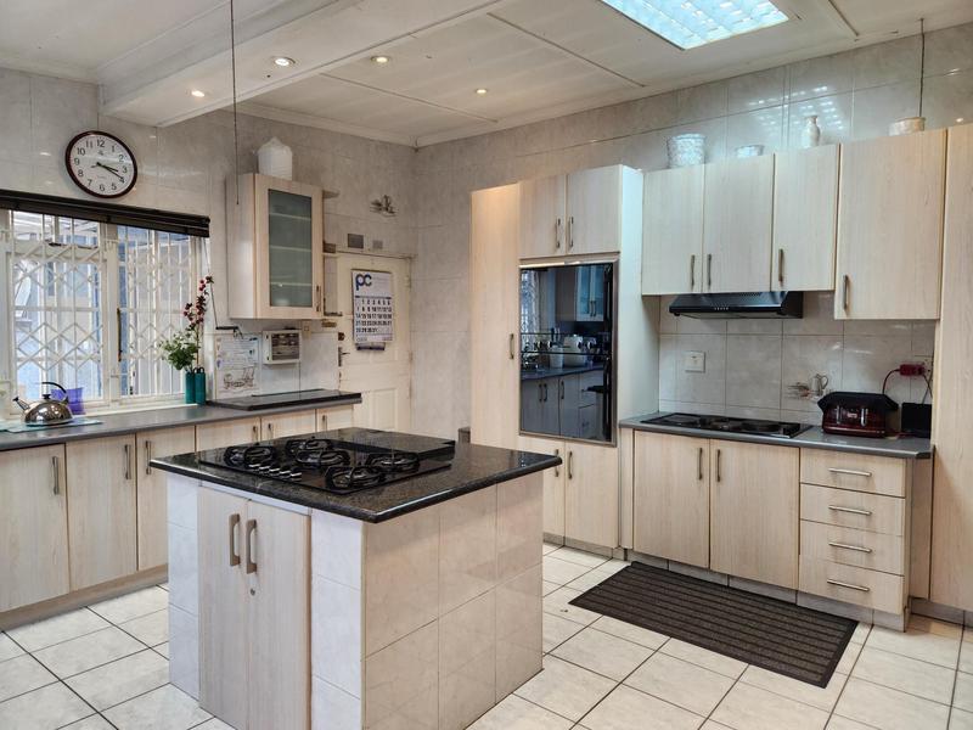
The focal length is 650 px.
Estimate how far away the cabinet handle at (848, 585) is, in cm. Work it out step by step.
Edges: (826, 581), (870, 591)
Actual size ≈ 22.3 cm
Size in the image = √((870 - 826)² + (591 - 581)²) = 45 px
Distance = focal length · actual size / size in the image = 650 · 22.3 / 45 = 322.1 cm
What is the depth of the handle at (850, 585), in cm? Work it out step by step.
Edges: (826, 581), (869, 590)
Actual size ≈ 21.9 cm
Size in the image = √((869 - 826)² + (590 - 581)²) = 44 px
Distance = focal length · actual size / size in the image = 650 · 21.9 / 44 = 323.5 cm
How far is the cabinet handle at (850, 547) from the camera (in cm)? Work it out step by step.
Edges: (828, 543), (872, 551)
Actual size ≈ 21.7 cm
Size in the image = √((872 - 828)² + (551 - 543)²) = 45 px
Distance = focal length · actual size / size in the image = 650 · 21.7 / 45 = 313.4 cm
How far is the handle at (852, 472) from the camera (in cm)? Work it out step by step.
Edges: (828, 469), (871, 475)
Actual size ≈ 21.3 cm
Size in the image = √((871 - 828)² + (475 - 469)²) = 43 px
Distance = focal length · actual size / size in the image = 650 · 21.3 / 43 = 322.0 cm
